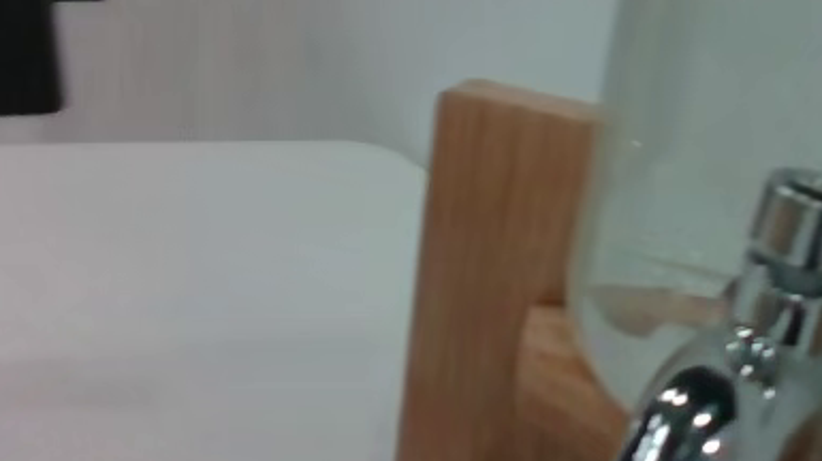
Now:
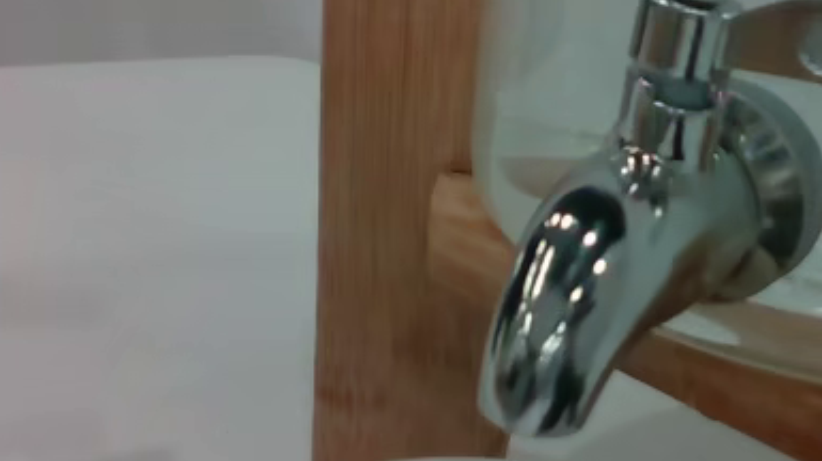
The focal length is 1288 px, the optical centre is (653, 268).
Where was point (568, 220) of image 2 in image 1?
[682, 398]
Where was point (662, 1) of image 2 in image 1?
[786, 191]
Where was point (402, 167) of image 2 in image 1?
[495, 296]
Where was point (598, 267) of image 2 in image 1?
[710, 447]
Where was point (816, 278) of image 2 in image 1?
out of view
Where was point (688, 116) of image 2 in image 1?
[804, 303]
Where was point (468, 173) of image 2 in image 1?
[561, 308]
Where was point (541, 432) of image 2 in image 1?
out of view
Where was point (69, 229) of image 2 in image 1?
[149, 313]
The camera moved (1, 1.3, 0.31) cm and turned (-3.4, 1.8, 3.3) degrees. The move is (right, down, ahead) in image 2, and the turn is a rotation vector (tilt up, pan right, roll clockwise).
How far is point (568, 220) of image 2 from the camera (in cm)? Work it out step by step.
Same point in image 1: (682, 398)
Lens distortion: small
Corrected for the turn = (682, 398) rotated by (3.4, -1.8, -3.3) degrees = (647, 320)
Shift in y = 320 − 220 = 100 px
Pixels from centre = 320 − 268 = 52 px
Depth = (focal length × move down − pixels from centre × move ahead) / shift = (1288 × 1.3 − 52 × 0.31) / 100 = (1674.4 − 16.12) / 100 = 1658.28 / 100 = 16.6 cm
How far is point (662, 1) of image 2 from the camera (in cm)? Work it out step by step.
Same point in image 1: (786, 191)
Lens distortion: small
Corrected for the turn = (786, 191) rotated by (3.4, -1.8, -3.3) degrees = (739, 108)
Shift in y = 108 − 1 = 107 px
Pixels from centre = 108 − 268 = -160 px
Depth = (focal length × move down − pixels from centre × move ahead) / shift = (1288 × 1.3 − (-160) × 0.31) / 107 = (1674.4 − (-49.6)) / 107 = 1724 / 107 = 16.1 cm
